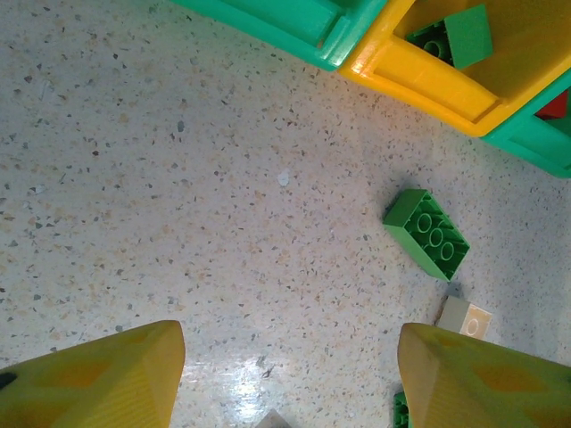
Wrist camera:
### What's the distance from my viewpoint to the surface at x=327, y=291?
22.5 centimetres.

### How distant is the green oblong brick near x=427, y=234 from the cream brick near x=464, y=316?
7.6 centimetres.

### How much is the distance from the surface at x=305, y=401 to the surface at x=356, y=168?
15.6 centimetres.

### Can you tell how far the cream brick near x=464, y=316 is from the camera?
25.6 centimetres.

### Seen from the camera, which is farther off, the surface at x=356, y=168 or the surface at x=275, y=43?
The surface at x=356, y=168.

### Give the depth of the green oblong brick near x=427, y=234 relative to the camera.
23.3 centimetres.

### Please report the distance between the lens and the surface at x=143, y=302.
17.5 centimetres.

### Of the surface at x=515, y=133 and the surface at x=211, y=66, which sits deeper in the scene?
The surface at x=515, y=133.

